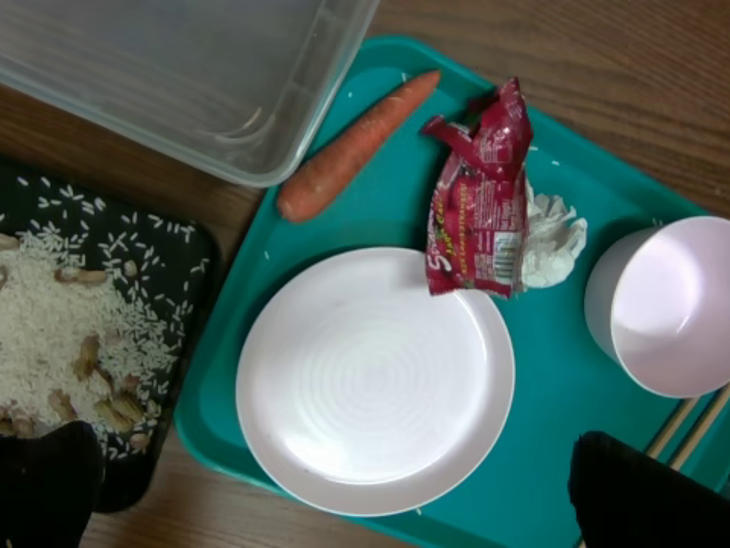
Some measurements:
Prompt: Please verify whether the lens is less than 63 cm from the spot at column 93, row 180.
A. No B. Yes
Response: B.

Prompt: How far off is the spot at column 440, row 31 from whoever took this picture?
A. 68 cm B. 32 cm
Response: B.

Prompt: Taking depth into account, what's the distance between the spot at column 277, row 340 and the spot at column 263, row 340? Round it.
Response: 1 cm

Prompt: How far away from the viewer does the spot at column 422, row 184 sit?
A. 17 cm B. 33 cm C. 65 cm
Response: B.

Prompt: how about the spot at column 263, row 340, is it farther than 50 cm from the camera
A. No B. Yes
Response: A.

